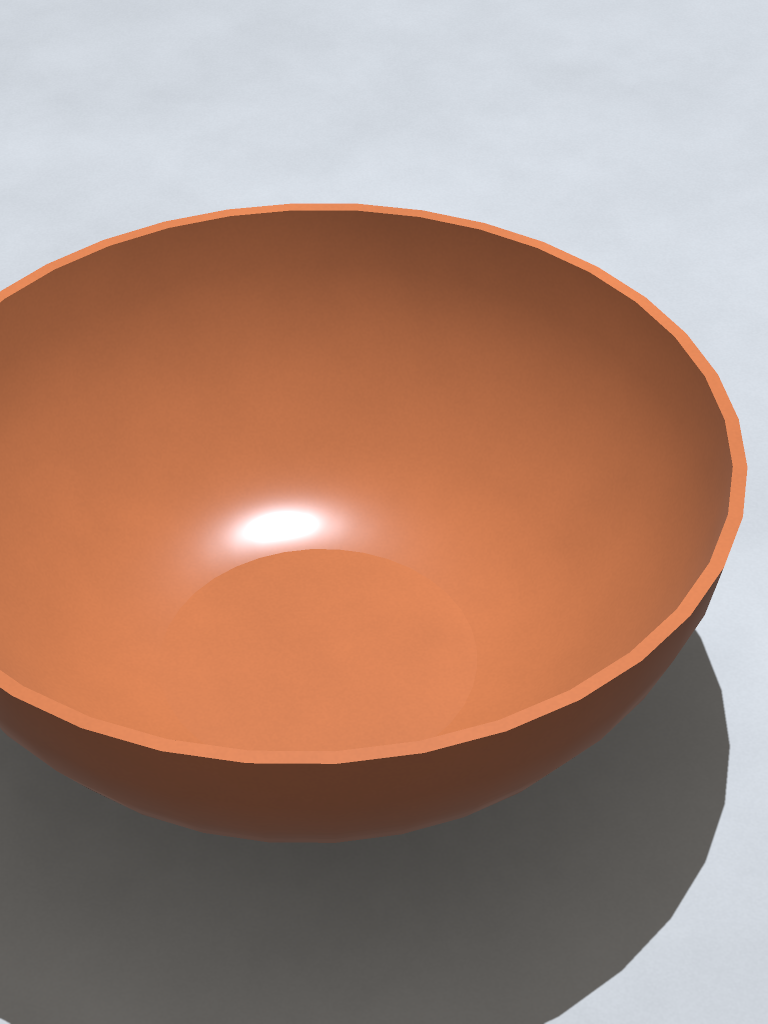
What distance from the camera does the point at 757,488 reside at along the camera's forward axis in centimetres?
53.2

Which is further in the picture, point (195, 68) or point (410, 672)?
point (195, 68)

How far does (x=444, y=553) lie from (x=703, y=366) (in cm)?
8.3

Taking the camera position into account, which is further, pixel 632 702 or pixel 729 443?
pixel 729 443

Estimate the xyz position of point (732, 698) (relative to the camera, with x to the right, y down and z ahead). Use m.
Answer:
(0.079, 0.042, 0.477)

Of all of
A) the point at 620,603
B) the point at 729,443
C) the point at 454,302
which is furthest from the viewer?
the point at 454,302

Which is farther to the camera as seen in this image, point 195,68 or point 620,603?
point 195,68

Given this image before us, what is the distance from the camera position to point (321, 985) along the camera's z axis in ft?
1.371

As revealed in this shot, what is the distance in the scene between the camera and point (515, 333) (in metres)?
0.504

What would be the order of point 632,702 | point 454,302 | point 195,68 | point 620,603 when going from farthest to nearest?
1. point 195,68
2. point 454,302
3. point 620,603
4. point 632,702

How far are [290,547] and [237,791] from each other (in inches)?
5.33

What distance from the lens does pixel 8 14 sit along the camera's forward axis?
0.720 metres

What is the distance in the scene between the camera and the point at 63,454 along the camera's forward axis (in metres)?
0.496

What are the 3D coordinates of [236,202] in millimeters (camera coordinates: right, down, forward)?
(-44, -93, 631)

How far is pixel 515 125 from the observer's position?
66.4 centimetres

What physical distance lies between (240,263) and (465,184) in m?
0.147

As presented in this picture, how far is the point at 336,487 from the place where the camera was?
0.517m

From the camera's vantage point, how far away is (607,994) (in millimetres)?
416

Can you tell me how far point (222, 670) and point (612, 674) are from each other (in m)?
0.120

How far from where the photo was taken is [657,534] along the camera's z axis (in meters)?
0.467

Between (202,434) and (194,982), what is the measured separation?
148 mm

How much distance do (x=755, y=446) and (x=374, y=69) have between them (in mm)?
219

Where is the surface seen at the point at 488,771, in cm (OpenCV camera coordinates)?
(1.9, 4.8, 38.7)
